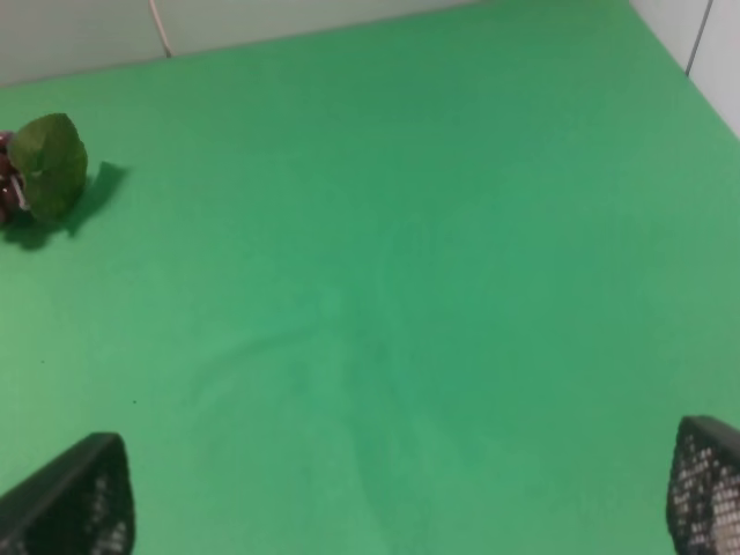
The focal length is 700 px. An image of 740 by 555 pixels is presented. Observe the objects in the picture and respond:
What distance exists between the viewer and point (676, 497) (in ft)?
0.36

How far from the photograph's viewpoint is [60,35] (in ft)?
2.00

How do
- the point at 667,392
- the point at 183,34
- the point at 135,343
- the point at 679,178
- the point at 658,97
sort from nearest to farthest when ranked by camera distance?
the point at 667,392 → the point at 135,343 → the point at 679,178 → the point at 658,97 → the point at 183,34

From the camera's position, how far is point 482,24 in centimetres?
63.7

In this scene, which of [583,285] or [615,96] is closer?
[583,285]

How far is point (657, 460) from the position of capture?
0.38m

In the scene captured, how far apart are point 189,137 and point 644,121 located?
0.36 metres

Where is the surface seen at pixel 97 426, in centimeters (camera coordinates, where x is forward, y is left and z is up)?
(41.4, 16.0, -8.6)

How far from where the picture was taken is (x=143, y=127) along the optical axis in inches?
23.14

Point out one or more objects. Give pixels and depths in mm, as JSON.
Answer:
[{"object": "green leaf", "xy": [50, 163], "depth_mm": 478}]

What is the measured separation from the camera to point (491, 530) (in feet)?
1.18

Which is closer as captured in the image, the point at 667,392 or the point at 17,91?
the point at 667,392

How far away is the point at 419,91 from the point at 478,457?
32.5cm

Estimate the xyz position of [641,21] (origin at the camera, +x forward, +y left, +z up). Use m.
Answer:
(0.617, -0.233, 0.223)

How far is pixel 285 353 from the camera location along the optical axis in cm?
43.5

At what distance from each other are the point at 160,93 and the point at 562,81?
34.1cm

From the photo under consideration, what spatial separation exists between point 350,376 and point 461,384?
0.216 feet

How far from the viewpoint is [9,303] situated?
478 mm
